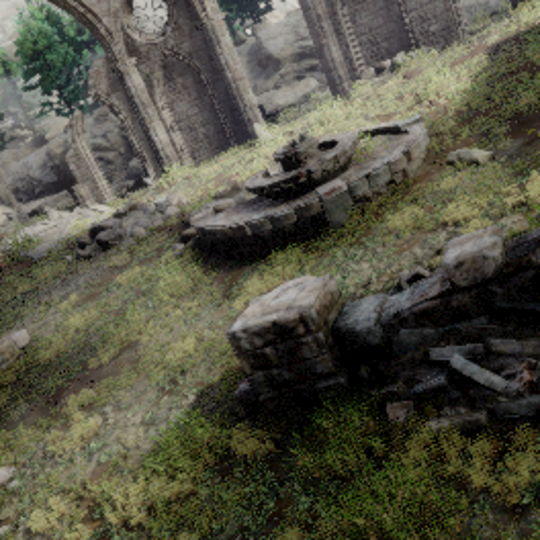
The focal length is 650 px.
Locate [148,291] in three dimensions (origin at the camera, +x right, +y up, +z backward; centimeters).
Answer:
(-312, -66, -1716)

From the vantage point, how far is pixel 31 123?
70.3 m

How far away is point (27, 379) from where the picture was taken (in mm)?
15585

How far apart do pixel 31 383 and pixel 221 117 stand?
1687 centimetres

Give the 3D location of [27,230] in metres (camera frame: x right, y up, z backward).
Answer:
(-10.63, 1.51, -30.04)

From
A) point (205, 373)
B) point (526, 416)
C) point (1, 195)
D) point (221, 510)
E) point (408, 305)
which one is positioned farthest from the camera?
point (1, 195)

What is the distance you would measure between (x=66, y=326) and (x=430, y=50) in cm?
1698

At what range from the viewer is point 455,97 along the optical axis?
62.8ft

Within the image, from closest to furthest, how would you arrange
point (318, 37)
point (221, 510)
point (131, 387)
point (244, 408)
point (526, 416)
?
point (526, 416), point (221, 510), point (244, 408), point (131, 387), point (318, 37)

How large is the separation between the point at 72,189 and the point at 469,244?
2446cm

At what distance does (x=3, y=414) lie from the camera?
14400mm

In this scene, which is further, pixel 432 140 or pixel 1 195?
pixel 1 195

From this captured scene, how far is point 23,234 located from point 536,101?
21760mm

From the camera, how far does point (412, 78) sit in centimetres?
2335

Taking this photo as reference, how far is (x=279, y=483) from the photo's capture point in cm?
801

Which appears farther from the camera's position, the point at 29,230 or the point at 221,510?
the point at 29,230

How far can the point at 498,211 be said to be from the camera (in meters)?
11.8

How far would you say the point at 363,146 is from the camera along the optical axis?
18416 mm

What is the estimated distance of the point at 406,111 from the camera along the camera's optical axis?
2053 cm

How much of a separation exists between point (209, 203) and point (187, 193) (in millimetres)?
5352

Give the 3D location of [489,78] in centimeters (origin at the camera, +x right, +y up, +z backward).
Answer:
(564, 470, -1776)

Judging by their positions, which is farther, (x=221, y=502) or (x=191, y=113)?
(x=191, y=113)

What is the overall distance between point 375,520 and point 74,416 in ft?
25.1
